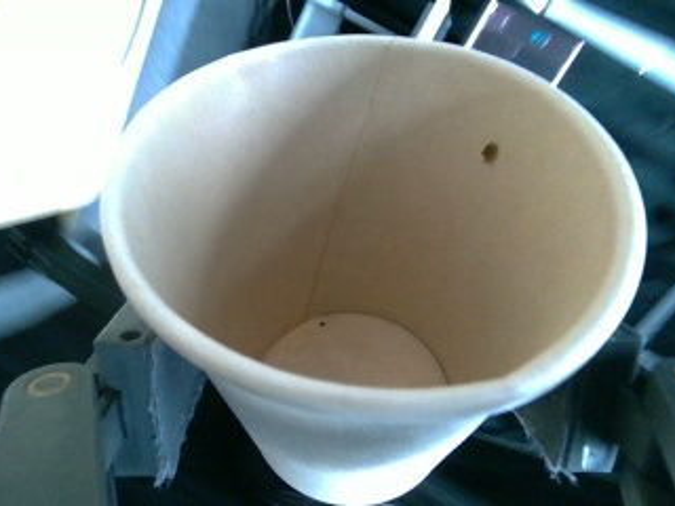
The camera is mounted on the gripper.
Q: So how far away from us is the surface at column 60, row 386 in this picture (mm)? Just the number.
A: 60
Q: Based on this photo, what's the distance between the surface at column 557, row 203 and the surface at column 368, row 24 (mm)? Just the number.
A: 1857
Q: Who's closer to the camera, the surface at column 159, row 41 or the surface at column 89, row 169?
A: surface at column 89, row 169
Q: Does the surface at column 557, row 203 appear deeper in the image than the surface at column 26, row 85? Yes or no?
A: No
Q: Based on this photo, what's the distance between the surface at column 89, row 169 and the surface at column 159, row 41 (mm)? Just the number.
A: 1263
